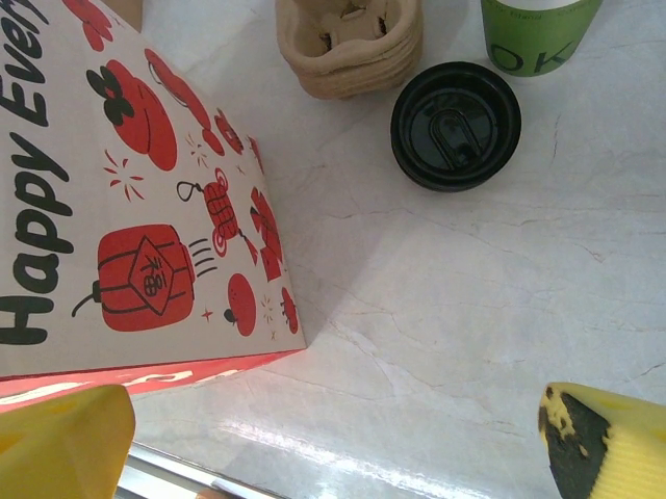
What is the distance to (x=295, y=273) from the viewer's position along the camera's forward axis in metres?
0.360

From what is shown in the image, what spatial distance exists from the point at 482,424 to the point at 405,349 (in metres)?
0.074

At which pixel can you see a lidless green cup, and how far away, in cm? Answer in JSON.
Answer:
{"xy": [539, 36], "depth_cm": 25.9}

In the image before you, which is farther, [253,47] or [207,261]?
[253,47]

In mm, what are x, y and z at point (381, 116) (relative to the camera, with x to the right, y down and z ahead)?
(47, -118, 359)

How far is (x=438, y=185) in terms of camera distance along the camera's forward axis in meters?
0.299

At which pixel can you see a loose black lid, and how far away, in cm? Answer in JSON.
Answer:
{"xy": [456, 125], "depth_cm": 30.8}

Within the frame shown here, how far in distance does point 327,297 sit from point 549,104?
23.3 cm

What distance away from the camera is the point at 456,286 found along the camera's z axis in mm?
313

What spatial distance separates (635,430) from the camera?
2.61 inches

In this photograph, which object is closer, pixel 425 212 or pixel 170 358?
pixel 170 358

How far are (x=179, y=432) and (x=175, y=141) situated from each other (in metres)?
0.274

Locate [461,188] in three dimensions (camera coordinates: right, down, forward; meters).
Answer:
(0.096, -0.045, 0.295)

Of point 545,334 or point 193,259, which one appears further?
point 545,334

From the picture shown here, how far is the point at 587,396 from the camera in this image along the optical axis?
80 mm

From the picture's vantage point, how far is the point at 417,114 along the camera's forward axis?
310 mm

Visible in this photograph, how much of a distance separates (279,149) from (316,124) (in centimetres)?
4.2

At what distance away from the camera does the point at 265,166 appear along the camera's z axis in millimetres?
390

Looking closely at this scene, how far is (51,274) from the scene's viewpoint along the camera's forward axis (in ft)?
0.416

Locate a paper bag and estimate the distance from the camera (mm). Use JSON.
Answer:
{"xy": [125, 208], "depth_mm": 165}
